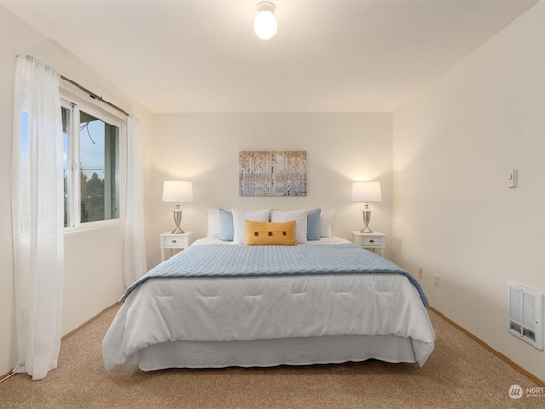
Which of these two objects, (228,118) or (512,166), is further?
(228,118)

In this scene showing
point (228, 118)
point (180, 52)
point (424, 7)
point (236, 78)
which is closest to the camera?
point (424, 7)

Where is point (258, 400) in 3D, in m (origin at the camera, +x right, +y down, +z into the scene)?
(-0.08, 1.10, 1.62)

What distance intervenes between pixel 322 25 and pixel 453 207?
1.90 metres

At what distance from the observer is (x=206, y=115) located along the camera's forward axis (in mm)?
3915

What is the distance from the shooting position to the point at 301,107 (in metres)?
3.69

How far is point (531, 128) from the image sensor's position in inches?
72.0

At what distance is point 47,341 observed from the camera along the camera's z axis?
190cm

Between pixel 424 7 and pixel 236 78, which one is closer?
pixel 424 7

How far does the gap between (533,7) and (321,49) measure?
133 cm

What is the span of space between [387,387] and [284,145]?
9.68 ft

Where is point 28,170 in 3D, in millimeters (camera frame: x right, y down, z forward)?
(-1600, -221, 1896)

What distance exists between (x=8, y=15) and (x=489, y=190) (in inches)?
138

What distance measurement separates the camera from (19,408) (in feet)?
5.14

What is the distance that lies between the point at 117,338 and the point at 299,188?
2.69 metres

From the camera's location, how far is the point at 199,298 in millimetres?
1848

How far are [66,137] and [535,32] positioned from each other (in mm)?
3567

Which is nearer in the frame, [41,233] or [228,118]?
[41,233]

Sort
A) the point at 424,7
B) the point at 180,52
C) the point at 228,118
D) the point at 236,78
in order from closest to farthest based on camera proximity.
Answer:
the point at 424,7 → the point at 180,52 → the point at 236,78 → the point at 228,118

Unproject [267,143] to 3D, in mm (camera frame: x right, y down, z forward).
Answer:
(-64, -833, 3920)

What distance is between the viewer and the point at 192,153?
12.9ft

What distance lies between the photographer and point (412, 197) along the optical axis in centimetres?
339

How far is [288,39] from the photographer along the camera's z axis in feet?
7.00
